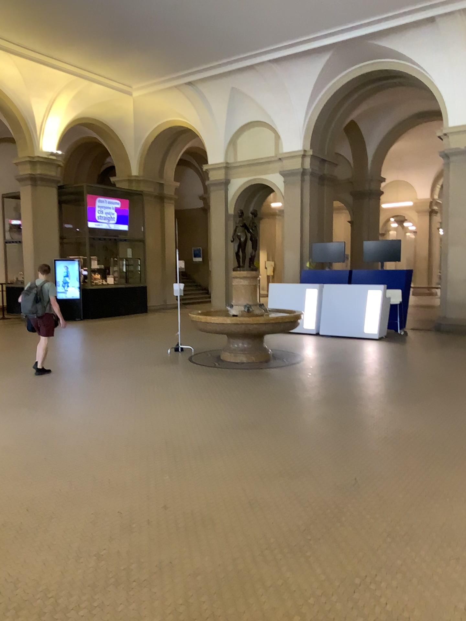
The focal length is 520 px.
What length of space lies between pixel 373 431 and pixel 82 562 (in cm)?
287

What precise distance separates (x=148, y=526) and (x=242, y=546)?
61 centimetres

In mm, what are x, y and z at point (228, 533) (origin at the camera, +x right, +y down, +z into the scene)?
(-23, 1353, 3029)

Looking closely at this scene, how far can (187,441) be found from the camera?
4543 millimetres

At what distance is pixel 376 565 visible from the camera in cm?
270

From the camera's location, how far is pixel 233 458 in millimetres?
4172

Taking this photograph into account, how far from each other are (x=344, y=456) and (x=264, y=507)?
109 cm

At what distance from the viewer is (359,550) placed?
284cm

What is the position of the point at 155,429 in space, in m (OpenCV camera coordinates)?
(-0.72, 1.18, 4.84)

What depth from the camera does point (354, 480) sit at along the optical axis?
12.3 feet

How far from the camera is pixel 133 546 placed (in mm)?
2904

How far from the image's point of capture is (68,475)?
12.6 ft

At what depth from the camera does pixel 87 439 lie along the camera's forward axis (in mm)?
4586

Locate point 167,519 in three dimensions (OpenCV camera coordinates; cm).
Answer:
(-40, 134, 320)

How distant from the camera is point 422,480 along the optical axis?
371 cm
